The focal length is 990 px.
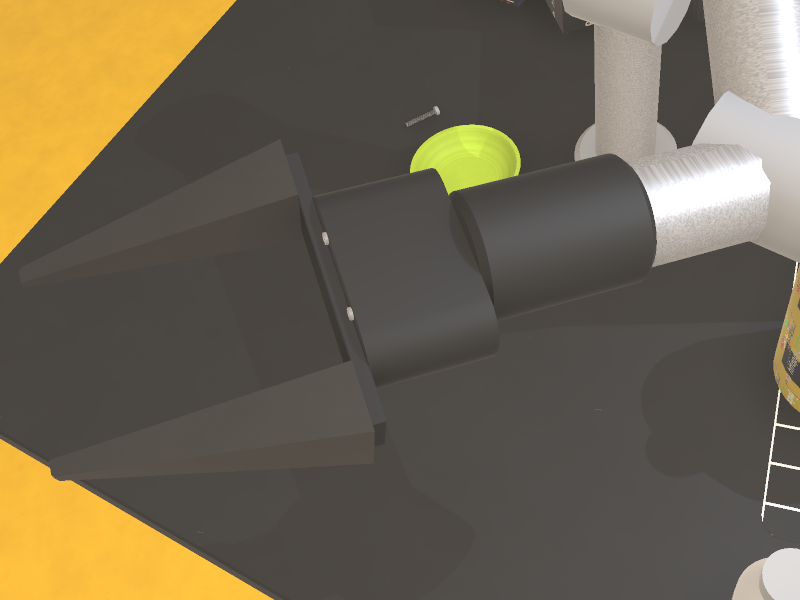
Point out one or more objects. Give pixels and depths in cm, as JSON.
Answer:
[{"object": "bowl", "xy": [468, 156], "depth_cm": 81.9}]

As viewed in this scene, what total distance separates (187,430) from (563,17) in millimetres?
638

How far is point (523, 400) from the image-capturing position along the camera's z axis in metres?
0.69

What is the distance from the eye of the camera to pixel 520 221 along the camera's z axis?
1.219 ft

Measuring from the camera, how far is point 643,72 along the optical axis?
2.177ft

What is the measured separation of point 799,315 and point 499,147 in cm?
30.2

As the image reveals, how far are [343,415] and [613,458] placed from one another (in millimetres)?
358

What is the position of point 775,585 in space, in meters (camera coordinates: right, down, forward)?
(0.180, 0.137, 0.476)

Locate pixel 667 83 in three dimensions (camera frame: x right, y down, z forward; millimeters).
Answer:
(224, -182, 832)

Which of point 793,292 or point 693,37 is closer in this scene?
point 793,292

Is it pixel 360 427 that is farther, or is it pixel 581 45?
pixel 581 45

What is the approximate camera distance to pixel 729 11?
417mm

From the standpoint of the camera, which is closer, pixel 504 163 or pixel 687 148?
pixel 687 148

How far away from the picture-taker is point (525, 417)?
0.68m

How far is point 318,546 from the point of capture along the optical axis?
0.66m

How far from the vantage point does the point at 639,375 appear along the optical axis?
2.254 feet

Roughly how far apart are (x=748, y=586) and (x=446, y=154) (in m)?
0.44

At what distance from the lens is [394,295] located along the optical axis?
36.6cm
